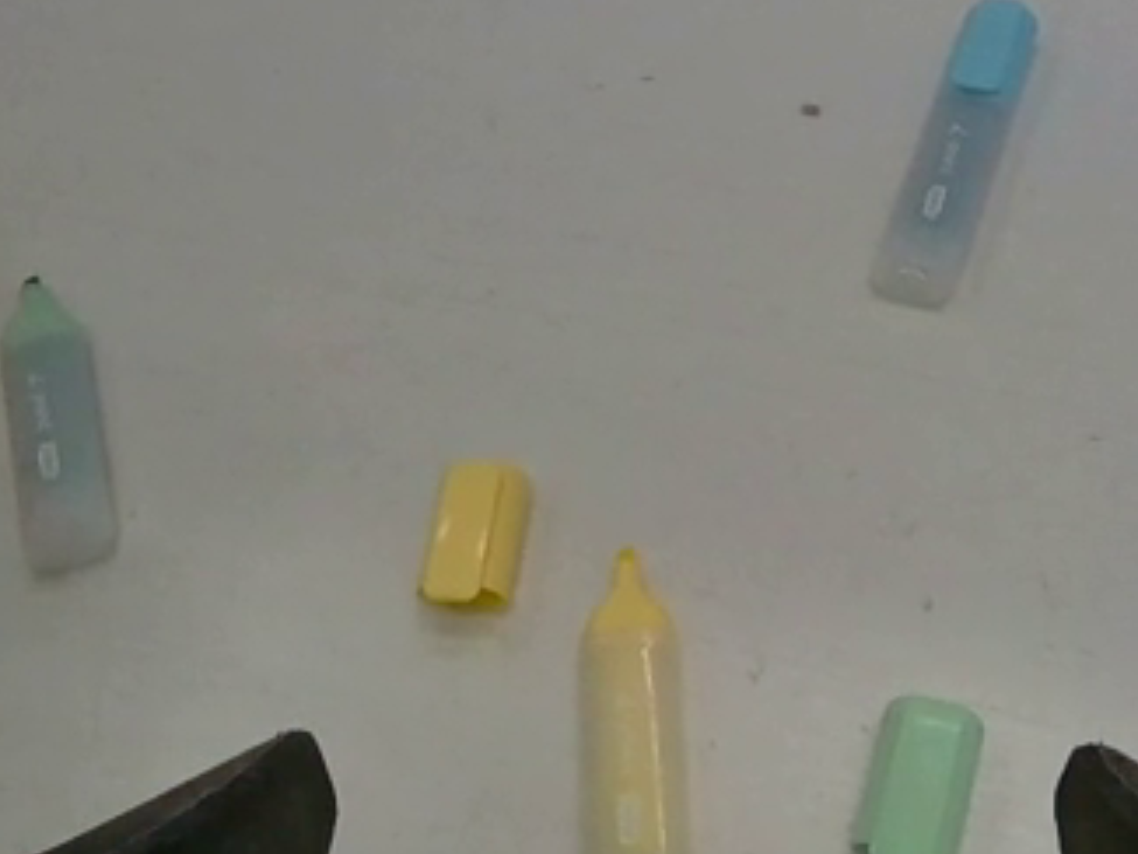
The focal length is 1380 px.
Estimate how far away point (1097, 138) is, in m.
0.421
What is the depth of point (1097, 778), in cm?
13.8
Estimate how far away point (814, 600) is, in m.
0.352
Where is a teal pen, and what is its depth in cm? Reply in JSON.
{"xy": [57, 428], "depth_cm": 37.7}
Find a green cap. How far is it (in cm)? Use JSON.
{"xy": [919, 782], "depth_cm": 31.6}
